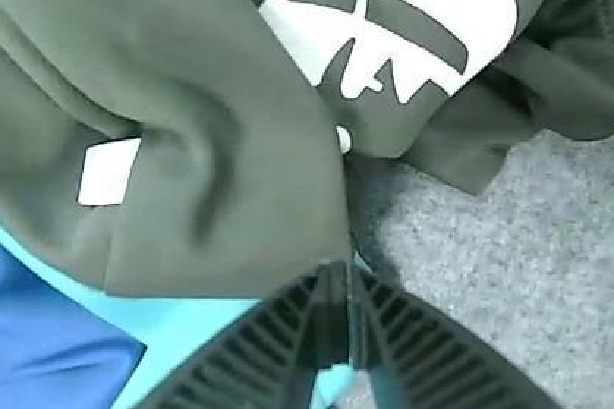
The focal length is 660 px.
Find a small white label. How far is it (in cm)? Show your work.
Position in the image: (110, 161)
Edge pixels: (98, 205), (114, 141)
Size in pixels = √((114 - 98)² + (205 - 141)²) = 66 px
Physical size ≈ 1.4 cm
Distance from the camera = focal length · physical size / size in pixels = 660 · 1.4 / 66 = 14.0 cm
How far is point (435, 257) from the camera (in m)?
0.206
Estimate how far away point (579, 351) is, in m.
0.208
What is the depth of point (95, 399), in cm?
18.4
